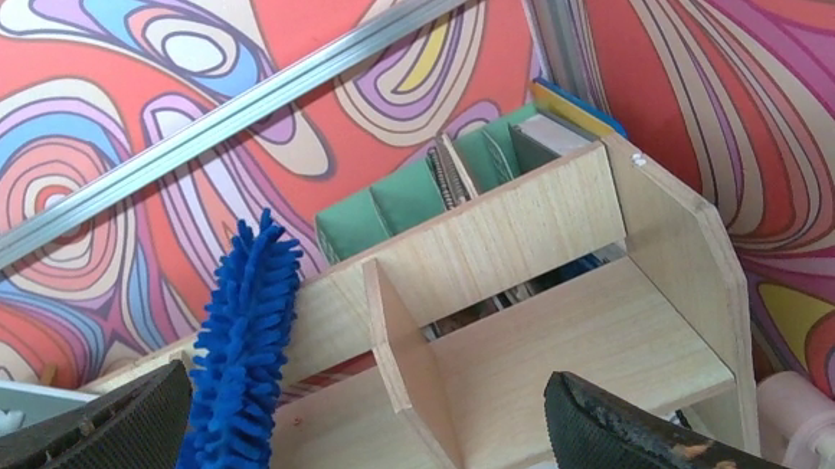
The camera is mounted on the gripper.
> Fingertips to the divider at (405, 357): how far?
230 mm
